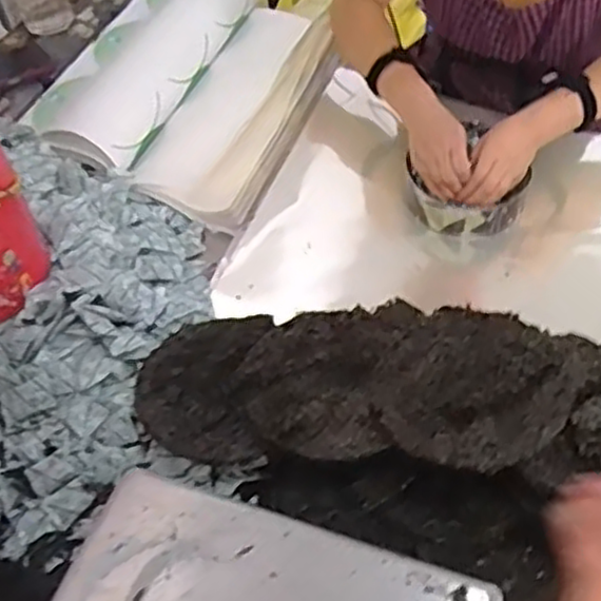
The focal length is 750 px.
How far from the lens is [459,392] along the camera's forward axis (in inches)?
27.86

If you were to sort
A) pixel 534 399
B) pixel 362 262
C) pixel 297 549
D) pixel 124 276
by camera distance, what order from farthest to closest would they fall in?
pixel 362 262, pixel 124 276, pixel 534 399, pixel 297 549

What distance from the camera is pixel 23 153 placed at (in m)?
0.965

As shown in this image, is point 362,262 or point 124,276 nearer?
point 124,276

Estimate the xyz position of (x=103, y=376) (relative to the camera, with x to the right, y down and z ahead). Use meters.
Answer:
(-0.207, 0.082, 0.821)

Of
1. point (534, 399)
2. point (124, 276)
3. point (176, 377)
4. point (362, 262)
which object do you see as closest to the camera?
point (534, 399)

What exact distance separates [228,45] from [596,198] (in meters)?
0.622

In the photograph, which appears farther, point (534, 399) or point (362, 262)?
point (362, 262)

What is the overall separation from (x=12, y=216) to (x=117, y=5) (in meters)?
0.612

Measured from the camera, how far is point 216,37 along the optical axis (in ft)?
3.880

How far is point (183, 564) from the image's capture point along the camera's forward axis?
59.4 centimetres

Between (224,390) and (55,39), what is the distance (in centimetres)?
72.8

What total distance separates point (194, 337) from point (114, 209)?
0.236 meters

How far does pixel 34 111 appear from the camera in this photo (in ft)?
3.511

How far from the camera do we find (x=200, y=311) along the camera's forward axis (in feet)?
2.967

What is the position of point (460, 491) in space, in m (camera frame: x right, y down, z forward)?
(0.156, 0.186, 0.718)

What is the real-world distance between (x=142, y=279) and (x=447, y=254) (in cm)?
40.4

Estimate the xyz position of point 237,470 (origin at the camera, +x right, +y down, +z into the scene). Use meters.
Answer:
(-0.063, 0.175, 0.779)

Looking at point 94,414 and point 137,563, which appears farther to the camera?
point 94,414

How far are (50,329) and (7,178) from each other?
16.8cm

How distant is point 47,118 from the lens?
103.9cm

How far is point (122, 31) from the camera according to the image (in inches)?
45.94

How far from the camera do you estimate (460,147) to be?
0.968 meters
